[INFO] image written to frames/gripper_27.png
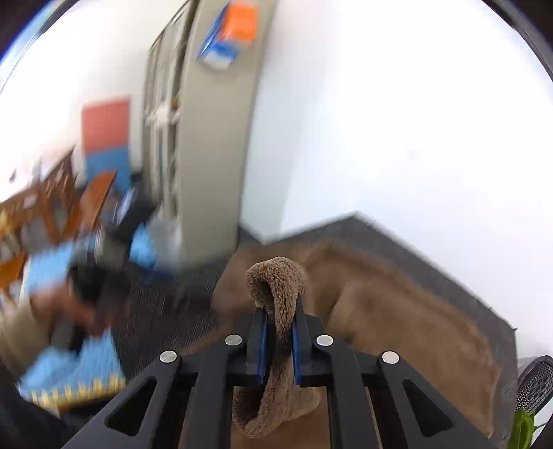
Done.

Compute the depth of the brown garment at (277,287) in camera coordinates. Its depth is about 0.102 m.
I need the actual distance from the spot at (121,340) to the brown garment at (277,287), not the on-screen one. Close to 0.271 m.
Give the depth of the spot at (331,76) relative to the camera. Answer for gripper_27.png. Looks like 0.614 m.
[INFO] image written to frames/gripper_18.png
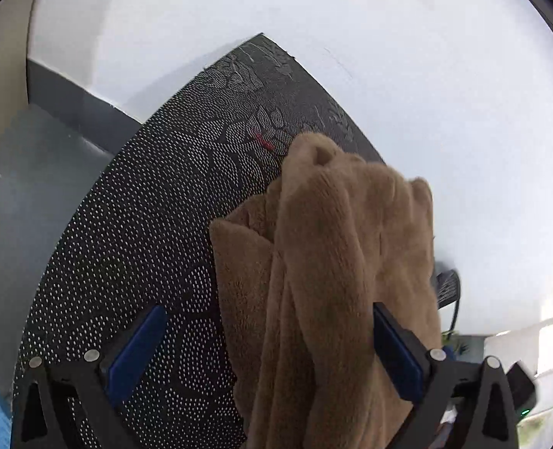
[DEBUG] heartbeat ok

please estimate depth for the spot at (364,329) Somewhere near 0.090 m.
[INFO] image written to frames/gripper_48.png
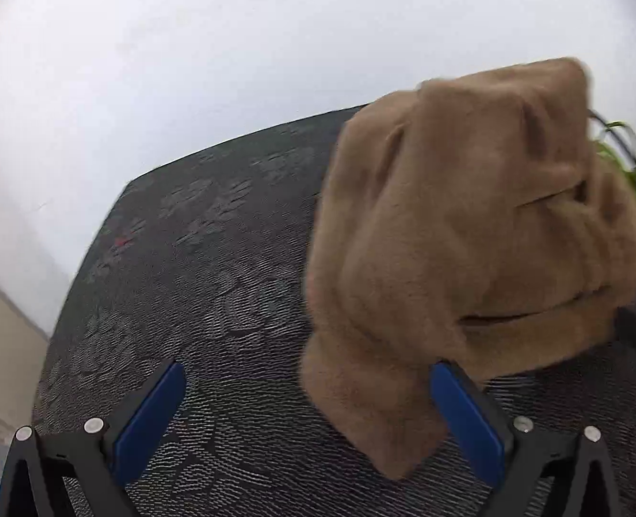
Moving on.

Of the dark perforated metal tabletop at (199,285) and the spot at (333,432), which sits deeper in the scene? That's the dark perforated metal tabletop at (199,285).
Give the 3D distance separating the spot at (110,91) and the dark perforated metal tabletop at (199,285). Estimated: 0.505 m.
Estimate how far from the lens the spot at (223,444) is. Depth: 0.142 m.
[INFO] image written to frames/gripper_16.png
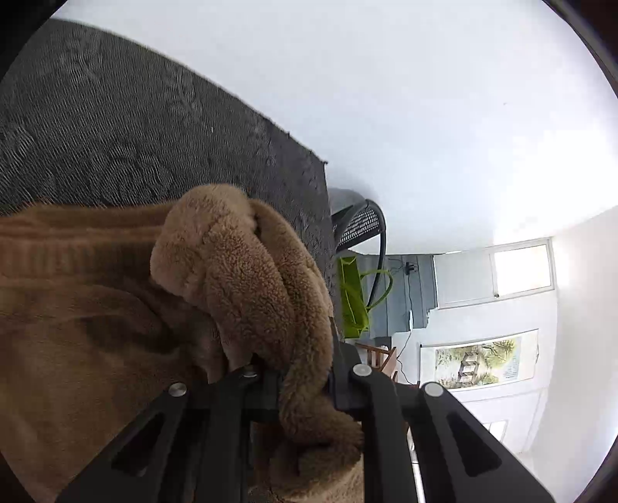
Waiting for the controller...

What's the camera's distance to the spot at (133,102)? The camera is 0.165 m from the spot at (133,102).
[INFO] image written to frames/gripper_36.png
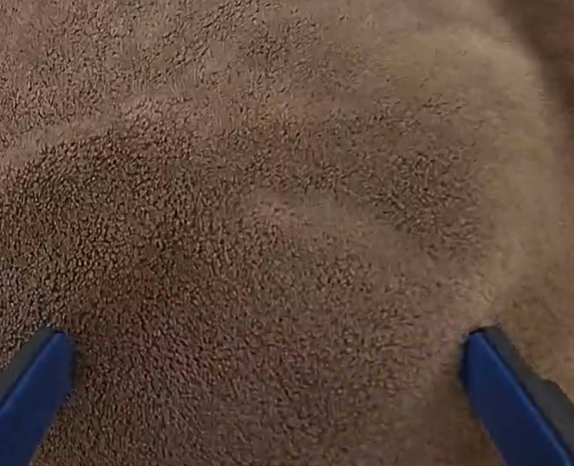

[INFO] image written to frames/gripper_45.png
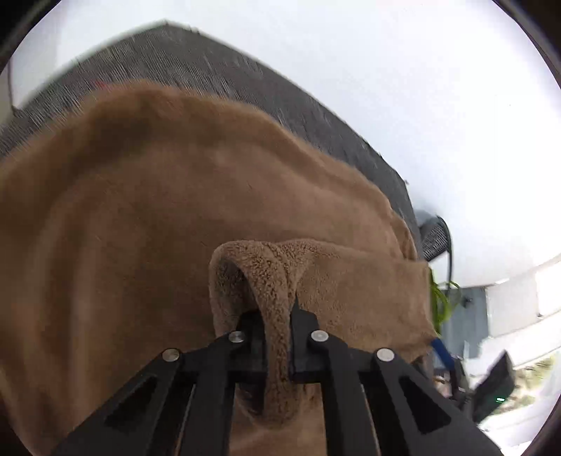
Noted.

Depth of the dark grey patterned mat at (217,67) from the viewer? About 0.244 m.
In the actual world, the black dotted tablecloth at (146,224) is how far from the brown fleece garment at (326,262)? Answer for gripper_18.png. Best guess: 0.098 m.
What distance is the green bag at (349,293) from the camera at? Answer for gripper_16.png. The green bag at (349,293) sits about 0.710 m away.
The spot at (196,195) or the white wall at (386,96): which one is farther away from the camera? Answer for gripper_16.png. The white wall at (386,96) sits farther back.
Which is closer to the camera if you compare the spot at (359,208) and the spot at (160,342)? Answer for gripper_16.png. The spot at (160,342), I think.
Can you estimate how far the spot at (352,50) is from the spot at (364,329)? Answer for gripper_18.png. It's about 0.446 m.
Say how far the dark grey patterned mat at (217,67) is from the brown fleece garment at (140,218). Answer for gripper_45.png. Approximately 0.285 m.
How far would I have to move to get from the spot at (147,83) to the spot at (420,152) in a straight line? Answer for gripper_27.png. Roughly 2.274 m in a straight line.
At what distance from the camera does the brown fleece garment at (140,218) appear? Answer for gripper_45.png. I'd say 0.110 m.
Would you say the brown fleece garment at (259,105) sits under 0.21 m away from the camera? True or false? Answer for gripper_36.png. True.
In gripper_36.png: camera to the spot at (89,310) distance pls The spot at (89,310) sits about 0.121 m away.
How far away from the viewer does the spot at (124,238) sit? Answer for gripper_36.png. The depth is 0.126 m.
